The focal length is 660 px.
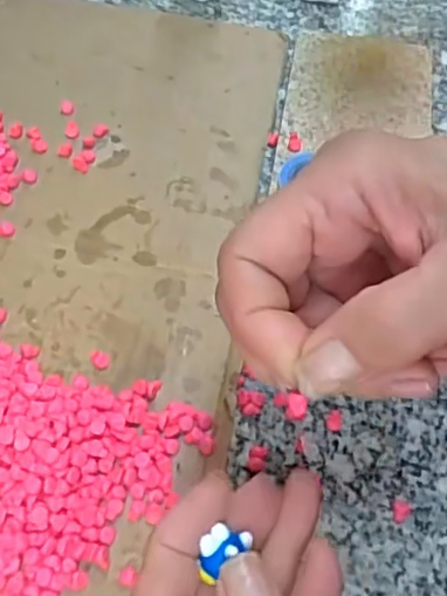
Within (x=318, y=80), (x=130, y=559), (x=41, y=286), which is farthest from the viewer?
(x=318, y=80)

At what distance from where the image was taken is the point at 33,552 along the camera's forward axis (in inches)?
9.39

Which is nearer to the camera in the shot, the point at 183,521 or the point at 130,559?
the point at 183,521

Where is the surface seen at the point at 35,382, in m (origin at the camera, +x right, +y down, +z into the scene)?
(-0.074, 0.033, 0.267)

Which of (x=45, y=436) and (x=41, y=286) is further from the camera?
(x=41, y=286)

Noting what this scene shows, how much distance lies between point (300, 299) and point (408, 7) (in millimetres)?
266

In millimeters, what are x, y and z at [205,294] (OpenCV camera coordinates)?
(-8, -2, 295)

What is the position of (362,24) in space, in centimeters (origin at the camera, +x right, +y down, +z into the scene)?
(8.2, -16.2, 38.3)

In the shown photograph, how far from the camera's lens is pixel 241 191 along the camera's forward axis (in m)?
0.320

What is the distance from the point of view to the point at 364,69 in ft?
1.106

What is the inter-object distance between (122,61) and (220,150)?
0.081 meters

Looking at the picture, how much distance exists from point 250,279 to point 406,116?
0.184m

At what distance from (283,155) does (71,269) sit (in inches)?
4.40

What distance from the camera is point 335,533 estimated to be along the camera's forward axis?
24.9 cm

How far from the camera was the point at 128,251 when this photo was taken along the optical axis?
30.4cm

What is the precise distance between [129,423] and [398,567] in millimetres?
114

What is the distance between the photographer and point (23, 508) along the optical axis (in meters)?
0.241

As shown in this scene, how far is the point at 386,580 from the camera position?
0.792 feet

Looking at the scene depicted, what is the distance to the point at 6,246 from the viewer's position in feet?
0.997

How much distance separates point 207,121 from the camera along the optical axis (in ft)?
1.118

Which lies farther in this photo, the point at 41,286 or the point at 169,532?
the point at 41,286

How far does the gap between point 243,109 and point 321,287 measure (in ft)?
0.550

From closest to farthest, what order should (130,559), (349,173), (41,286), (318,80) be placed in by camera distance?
(349,173) < (130,559) < (41,286) < (318,80)
